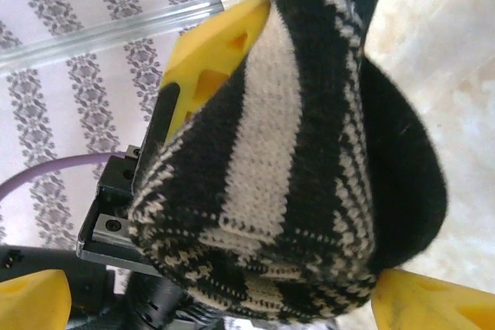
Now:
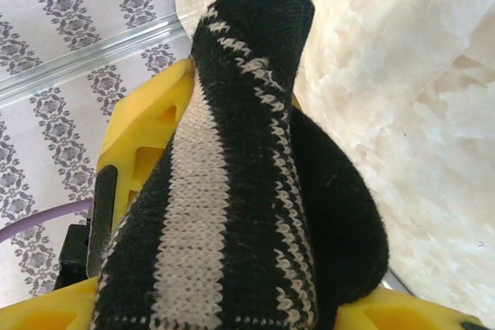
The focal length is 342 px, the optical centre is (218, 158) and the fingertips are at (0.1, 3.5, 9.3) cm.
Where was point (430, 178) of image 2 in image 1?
[459, 173]
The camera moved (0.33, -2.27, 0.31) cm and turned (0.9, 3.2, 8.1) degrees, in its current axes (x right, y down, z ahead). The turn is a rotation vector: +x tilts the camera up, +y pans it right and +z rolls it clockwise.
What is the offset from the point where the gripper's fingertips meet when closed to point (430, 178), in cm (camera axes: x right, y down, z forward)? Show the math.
Same point in image 1: (459, 173)
Lens distortion: small
Corrected for the turn = (459, 173) rotated by (-0.9, -3.2, -8.1) degrees = (432, 146)
Disparity in y = 146 − 178 = -32 px
Pixels from centre = 146 − 158 = -12 px
Depth = (focal length × move down − pixels from centre × move ahead) / disparity = (342 × (-2.27) − (-12) × 0.31) / (-32) = (-776.34 − (-3.72)) / (-32) = -772.62 / (-32) = 24.1 cm
Right of the camera ≈ 15.1 cm
Down from the camera ≈ 1.4 cm
Offset = (right, down, depth) − fingertips = (15.1, 1.4, 24.1) − (0.1, 3.5, 9.3) = (15.0, -2.1, 14.8) cm
Between the fingers? no
